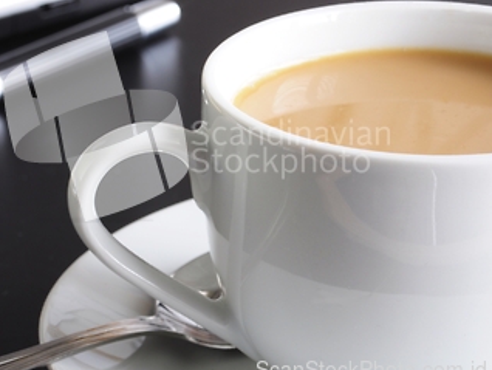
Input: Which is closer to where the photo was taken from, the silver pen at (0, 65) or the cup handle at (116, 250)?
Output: the cup handle
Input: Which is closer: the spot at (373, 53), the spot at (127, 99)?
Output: the spot at (373, 53)
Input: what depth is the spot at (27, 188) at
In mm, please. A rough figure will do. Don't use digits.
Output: three hundred seventy-four millimetres
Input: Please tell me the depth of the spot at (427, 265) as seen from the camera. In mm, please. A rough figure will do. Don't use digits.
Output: two hundred seventy millimetres
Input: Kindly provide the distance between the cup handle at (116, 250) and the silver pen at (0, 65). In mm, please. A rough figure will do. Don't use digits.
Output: one hundred twenty-eight millimetres
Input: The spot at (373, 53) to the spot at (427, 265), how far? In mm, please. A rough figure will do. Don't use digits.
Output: seventy-two millimetres
